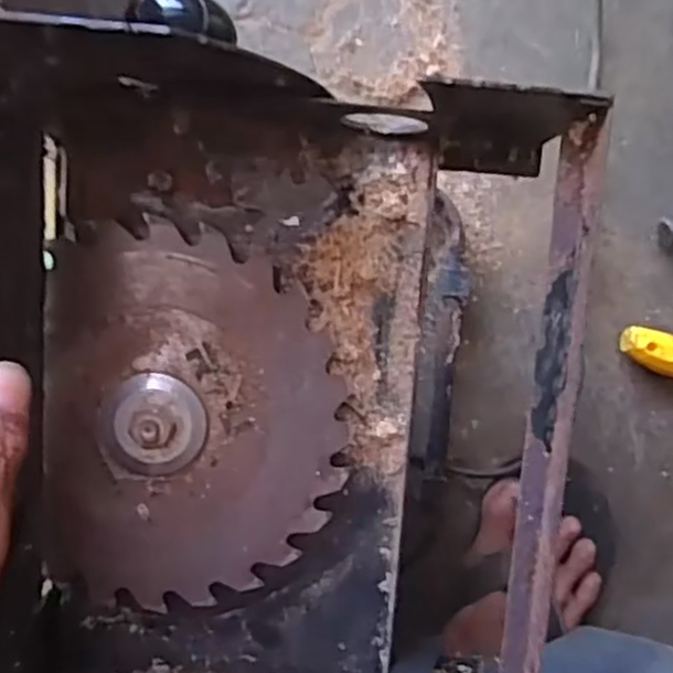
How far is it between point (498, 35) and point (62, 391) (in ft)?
1.330

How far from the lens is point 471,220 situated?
1.951ft

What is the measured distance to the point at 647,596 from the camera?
61.5 centimetres

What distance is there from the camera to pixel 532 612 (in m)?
0.347

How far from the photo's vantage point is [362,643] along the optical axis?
0.412 metres

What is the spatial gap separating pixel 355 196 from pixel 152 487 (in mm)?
176

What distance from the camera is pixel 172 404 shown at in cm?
37.3

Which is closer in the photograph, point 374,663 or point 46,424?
point 46,424

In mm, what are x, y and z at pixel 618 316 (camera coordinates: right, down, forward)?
(221, -15, 599)

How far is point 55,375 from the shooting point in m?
0.374

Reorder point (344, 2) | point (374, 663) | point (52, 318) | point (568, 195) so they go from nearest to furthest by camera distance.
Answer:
point (568, 195)
point (52, 318)
point (374, 663)
point (344, 2)

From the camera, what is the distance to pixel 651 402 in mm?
606

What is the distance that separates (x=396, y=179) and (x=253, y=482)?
0.549 feet

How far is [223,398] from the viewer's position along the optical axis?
38.2cm

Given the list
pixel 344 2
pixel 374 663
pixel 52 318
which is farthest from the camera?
pixel 344 2

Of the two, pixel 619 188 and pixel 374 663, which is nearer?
pixel 374 663

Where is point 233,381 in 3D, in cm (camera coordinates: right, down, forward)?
(-5.0, 2.3, 38.2)

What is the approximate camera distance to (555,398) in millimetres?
340

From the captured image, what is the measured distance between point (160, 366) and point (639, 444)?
40.8 cm

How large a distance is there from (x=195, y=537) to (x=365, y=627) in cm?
10.8

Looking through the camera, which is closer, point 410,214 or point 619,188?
point 410,214

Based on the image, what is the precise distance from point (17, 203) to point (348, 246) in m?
0.150

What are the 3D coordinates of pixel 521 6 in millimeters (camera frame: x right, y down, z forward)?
(135, -236, 583)
